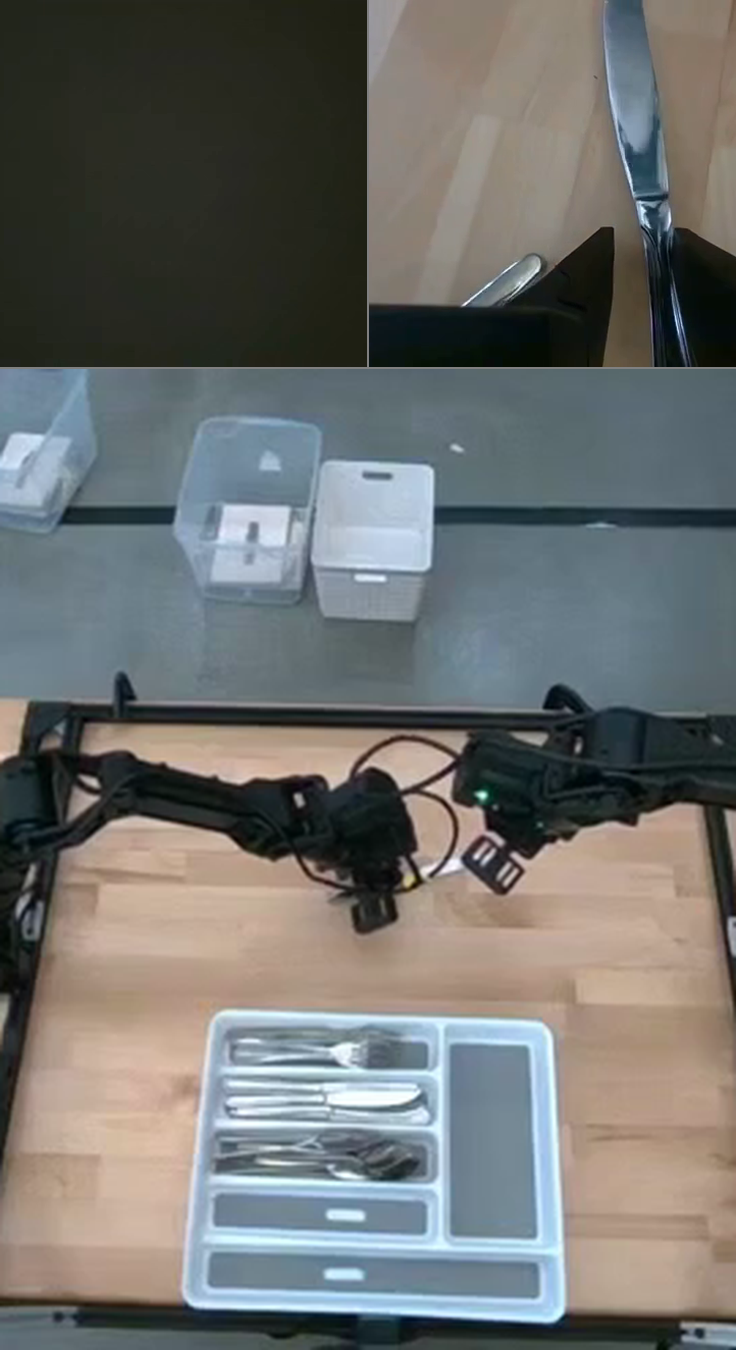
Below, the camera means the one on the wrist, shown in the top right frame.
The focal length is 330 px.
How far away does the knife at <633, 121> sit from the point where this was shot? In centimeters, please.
12.0
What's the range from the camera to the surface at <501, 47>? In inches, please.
5.7
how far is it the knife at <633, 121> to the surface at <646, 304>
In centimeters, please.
6.5
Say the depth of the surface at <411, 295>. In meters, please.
0.121
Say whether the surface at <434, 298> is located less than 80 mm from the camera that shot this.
no
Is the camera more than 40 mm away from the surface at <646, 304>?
yes
